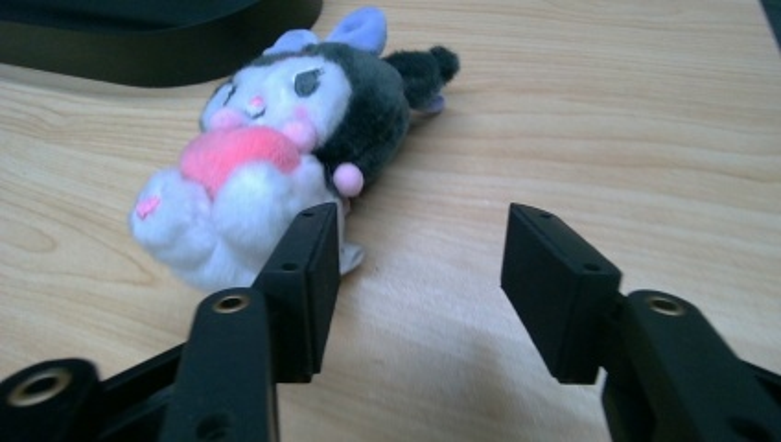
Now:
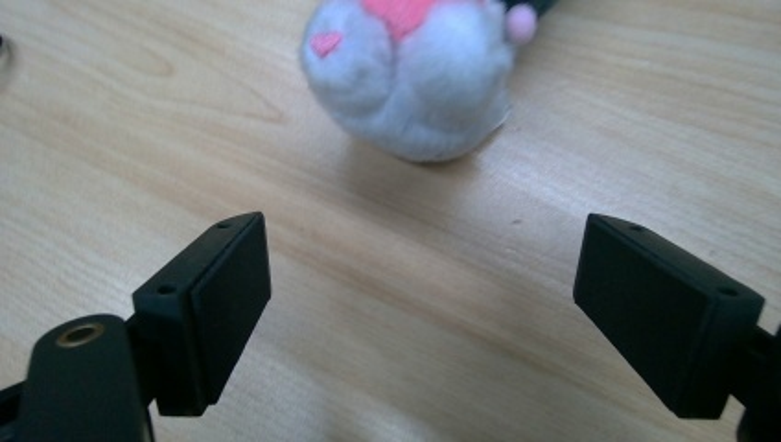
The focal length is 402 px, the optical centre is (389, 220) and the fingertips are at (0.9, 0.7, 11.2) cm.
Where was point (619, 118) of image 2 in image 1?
[470, 250]
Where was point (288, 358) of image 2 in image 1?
out of view
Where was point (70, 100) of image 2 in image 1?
out of view
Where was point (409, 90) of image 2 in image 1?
[220, 240]
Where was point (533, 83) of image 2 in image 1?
[389, 228]
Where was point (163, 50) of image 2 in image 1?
[51, 229]
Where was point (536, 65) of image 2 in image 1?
[391, 212]
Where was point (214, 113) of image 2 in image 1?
[86, 281]
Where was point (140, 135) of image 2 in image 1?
[0, 311]
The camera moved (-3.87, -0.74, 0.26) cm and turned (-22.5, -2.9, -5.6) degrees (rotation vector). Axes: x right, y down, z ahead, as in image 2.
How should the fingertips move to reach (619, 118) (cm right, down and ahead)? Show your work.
Match in image 1: (470, 250)
Lens distortion: small
Without the rotation = (470, 250) rotated by (22.5, 2.9, 5.6) degrees = (500, 97)
Disparity in x = 500 - 619 = -119 px
Pixels from centre = 500 - 389 = 111 px
Depth = (focal length × move right - pixels from centre × move ahead) / disparity = (402 × (-3.87) - 111 × 0.26) / (-119) = (-1555.74 - 28.86) / (-119) = -1584.6 / (-119) = 13.3 cm
Right of the camera = (x - centre x) × depth / focal length = (619 - 389) × 13.3 / 402 = 7.6 cm
Down from the camera = (y - centre y) × depth / focal length = (118 - 220) × 13.3 / 402 = -3.4 cm
From the fingertips = (right, down, depth) - fingertips = (7.6, -3.4, 13.3) - (0.9, 0.7, 11.2) = (6.7, -4.1, 2.1) cm
Would closing now pinch that exact spot? no
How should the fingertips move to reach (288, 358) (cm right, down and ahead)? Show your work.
Match in image 1: out of view, so can't triangulate
Estimated depth ≈ 12.0 cm
Right of the camera = (x - centre x) × depth / focal length = (288 - 389) × 12.0 / 402 = -3.0 cm
Down from the camera = (y - centre y) × depth / focal length = (358 - 220) × 12.0 / 402 = 4.1 cm
From the fingertips = (right, down, depth) - fingertips = (-3.0, 4.1, 12.0) - (0.9, 0.7, 11.2) = (-3.9, 3.4, 0.8) cm
Would closing now pinch that exact spot? no
